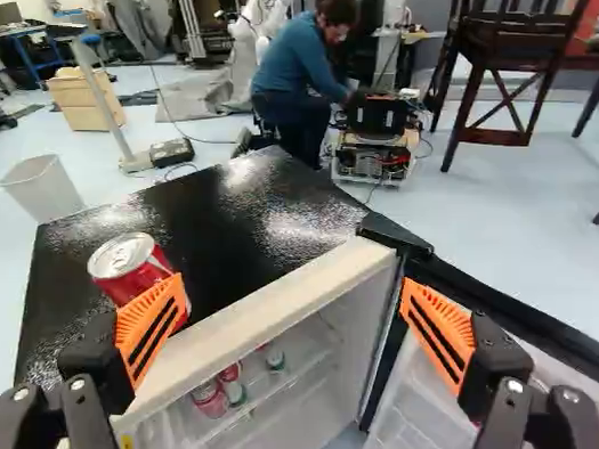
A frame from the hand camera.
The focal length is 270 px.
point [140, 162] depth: 227.7 cm
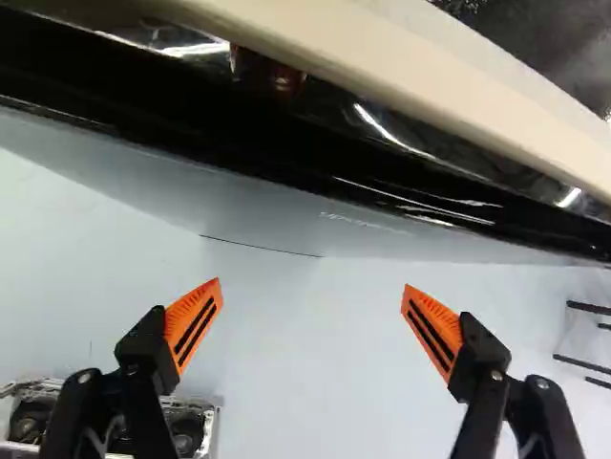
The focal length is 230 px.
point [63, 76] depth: 12.1 cm
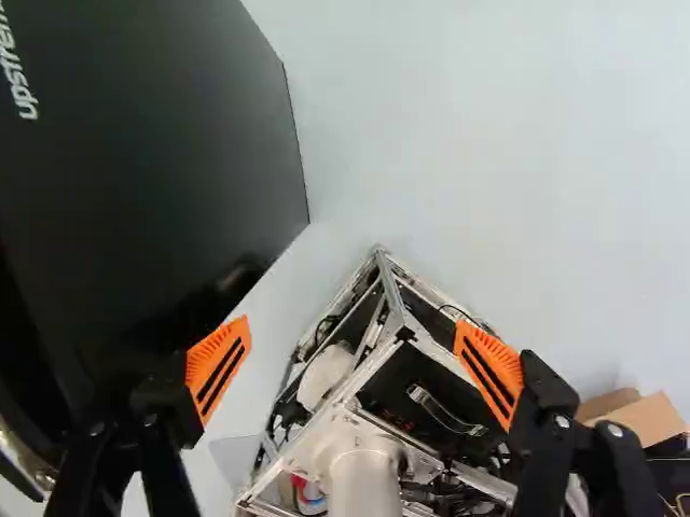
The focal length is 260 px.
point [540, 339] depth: 104.8 cm
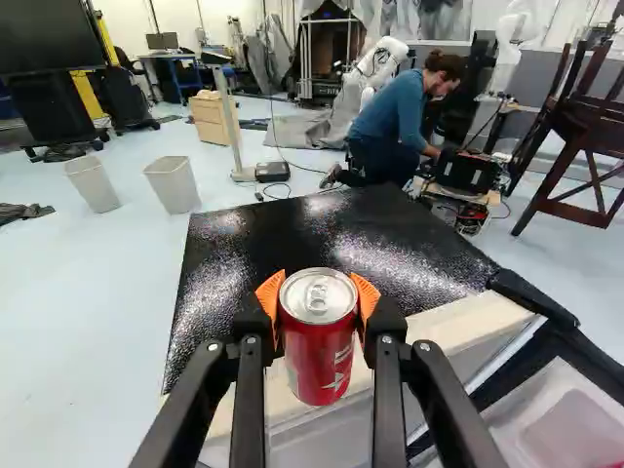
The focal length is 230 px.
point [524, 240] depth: 169.4 cm
